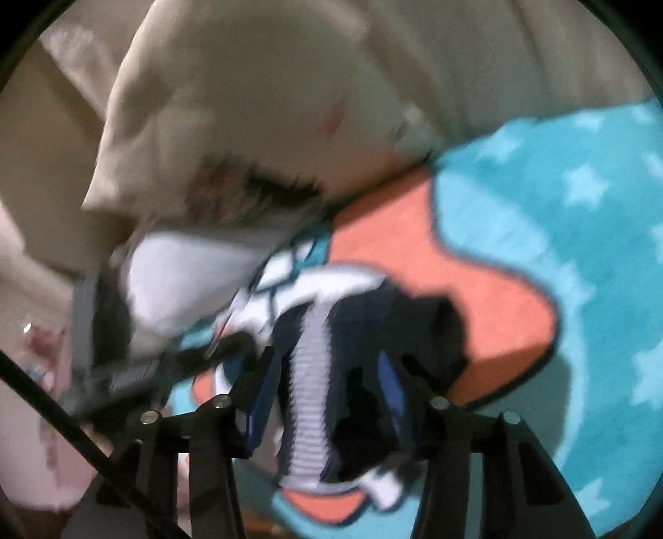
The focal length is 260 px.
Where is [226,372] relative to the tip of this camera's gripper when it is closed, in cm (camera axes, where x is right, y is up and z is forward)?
(-15.8, -9.8, 22.4)

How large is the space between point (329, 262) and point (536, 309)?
0.721 feet

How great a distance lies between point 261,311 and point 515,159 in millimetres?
365

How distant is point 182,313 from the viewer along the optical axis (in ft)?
1.257

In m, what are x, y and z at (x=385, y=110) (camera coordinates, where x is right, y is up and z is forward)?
(0.051, 0.155, 0.184)

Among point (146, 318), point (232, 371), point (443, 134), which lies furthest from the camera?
point (146, 318)

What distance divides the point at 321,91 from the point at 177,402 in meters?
0.588

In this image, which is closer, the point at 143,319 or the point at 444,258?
the point at 444,258

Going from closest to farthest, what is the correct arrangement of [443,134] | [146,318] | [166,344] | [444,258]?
[444,258], [443,134], [146,318], [166,344]

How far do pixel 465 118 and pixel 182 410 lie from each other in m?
0.671

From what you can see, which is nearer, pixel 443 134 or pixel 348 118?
pixel 348 118

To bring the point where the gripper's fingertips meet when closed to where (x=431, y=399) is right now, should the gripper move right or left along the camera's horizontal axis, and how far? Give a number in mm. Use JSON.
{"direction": "right", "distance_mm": 34}

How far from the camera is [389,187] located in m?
0.273

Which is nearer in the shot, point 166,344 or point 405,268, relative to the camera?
point 405,268

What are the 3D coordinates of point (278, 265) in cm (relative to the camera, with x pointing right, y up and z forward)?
(-7.0, 2.8, 35.7)

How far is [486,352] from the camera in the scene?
6.08 inches

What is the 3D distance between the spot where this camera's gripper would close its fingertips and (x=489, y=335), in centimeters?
12.1

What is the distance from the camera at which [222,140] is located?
168mm

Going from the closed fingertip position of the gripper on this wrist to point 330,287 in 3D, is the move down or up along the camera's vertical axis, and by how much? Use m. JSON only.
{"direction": "up", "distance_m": 0.033}

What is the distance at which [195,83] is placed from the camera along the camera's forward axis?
0.117 m

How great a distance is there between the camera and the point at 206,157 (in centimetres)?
18.1

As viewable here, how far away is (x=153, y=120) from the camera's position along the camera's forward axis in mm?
136

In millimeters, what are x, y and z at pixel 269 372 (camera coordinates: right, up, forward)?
(-25, -37, 102)

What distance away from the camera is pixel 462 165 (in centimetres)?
21.7

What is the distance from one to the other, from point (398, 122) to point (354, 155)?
0.055 meters

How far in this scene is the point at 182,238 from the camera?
31.5cm

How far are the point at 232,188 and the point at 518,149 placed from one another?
296 mm
